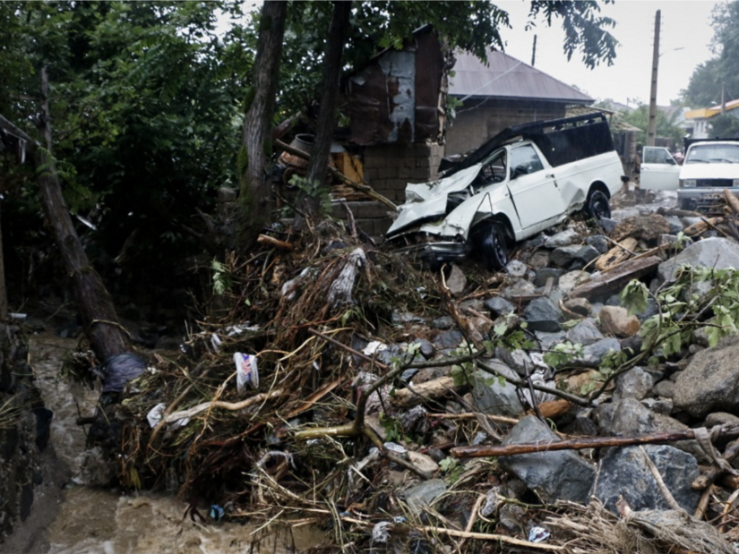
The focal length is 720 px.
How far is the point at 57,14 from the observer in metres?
9.63

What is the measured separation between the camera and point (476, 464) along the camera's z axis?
4.46 m

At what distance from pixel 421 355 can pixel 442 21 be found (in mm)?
5395

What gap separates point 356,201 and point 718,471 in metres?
7.16

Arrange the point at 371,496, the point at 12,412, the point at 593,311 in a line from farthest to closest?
the point at 593,311 → the point at 12,412 → the point at 371,496

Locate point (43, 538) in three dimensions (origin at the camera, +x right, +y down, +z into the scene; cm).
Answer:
(-249, 200, 561)

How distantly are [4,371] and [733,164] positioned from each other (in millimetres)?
13825

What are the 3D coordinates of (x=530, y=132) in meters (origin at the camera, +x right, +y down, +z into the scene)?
(2.18, -1.95, 9.55)

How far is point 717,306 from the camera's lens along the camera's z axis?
4431mm

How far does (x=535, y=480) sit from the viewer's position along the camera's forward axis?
4.00 meters

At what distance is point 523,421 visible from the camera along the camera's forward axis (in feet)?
14.3

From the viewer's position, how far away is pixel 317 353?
611 centimetres

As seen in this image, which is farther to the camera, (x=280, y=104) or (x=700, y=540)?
(x=280, y=104)

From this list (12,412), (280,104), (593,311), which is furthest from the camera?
(280,104)

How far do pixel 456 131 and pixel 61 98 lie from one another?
1274 centimetres

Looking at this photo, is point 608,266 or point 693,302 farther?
point 608,266

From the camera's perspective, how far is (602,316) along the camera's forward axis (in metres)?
6.02

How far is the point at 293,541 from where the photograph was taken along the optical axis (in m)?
4.90

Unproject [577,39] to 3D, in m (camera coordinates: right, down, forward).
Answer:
(2.84, -3.24, 9.64)

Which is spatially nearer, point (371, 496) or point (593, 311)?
point (371, 496)

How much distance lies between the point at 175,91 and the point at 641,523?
8.98m

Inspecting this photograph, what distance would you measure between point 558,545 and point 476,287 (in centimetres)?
461

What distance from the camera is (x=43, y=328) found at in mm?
10167
